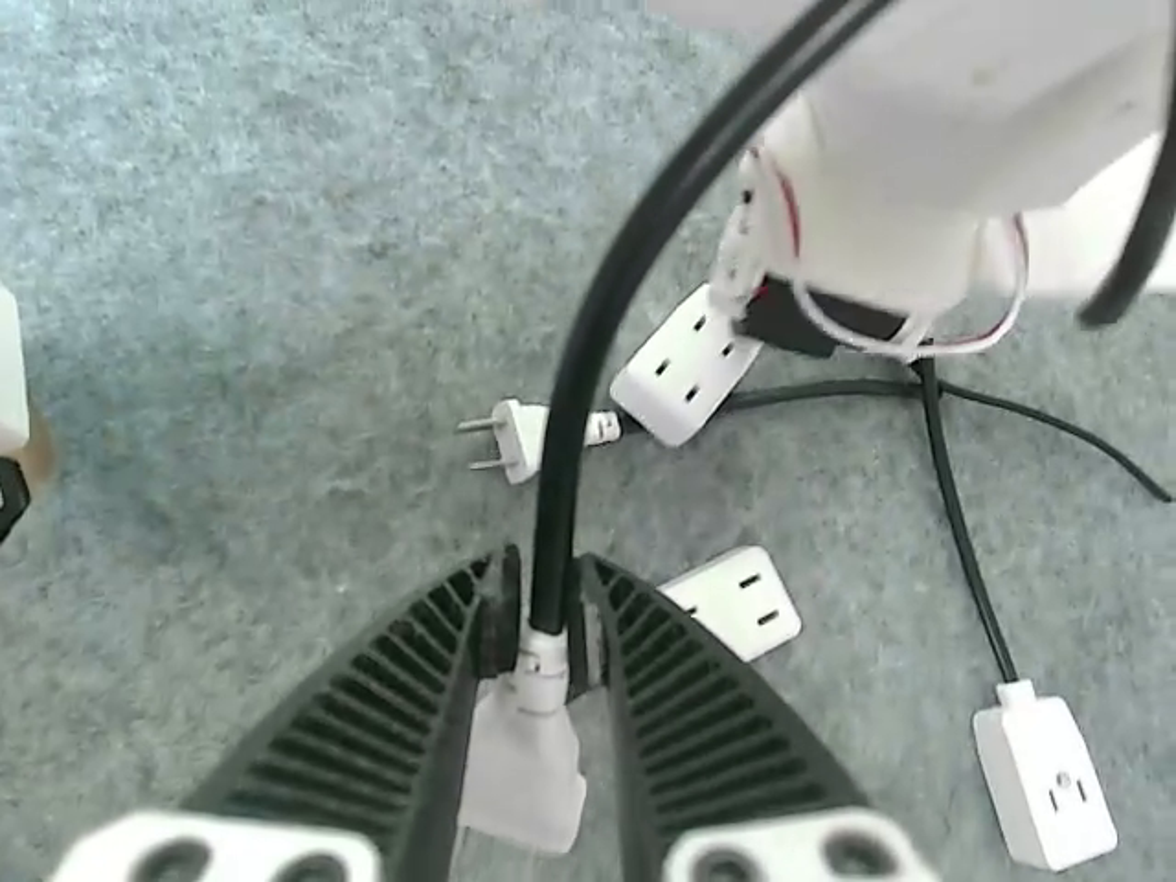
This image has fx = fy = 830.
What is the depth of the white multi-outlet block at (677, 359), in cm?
25.4
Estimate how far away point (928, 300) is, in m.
0.169
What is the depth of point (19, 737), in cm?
20.6
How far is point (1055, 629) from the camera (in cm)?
29.4
